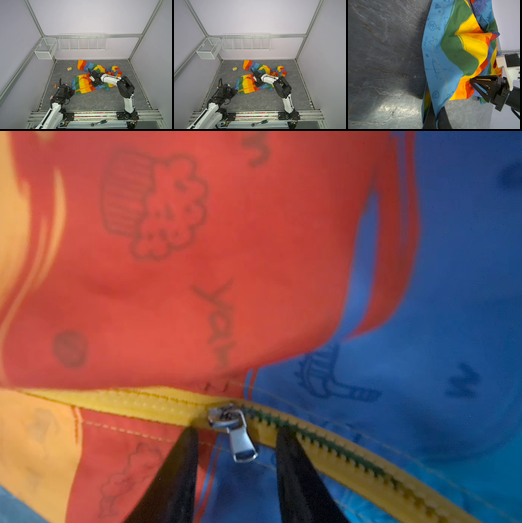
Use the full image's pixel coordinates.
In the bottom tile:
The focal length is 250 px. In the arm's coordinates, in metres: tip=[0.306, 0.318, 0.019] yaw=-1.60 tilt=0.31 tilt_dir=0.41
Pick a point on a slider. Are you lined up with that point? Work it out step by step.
Slider: pixel (222, 416)
Where the gripper would land: (231, 441)
Gap right in the image: about -0.002 m
Gap up in the image: about 0.013 m
Image right, in the arm's axes = (cos(yaw), sin(yaw)) = (cos(-1.60), sin(-1.60)) = (-0.029, -1.000)
Image up, in the arm's axes = (-sin(yaw), cos(yaw)) = (1.000, -0.029)
Move = gap right * image right + gap up * image up = -0.002 * (-0.029, -1.000) + 0.013 * (1.000, -0.029) = (0.013, 0.002) m
Target = tip + move = (0.306, 0.318) + (0.013, 0.002) = (0.319, 0.320) m
Length of the move = sqrt(0.013^2 + 0.002^2) = 0.013 m
Lined up (within 0.02 m)? 0.013 < 0.02, so yes
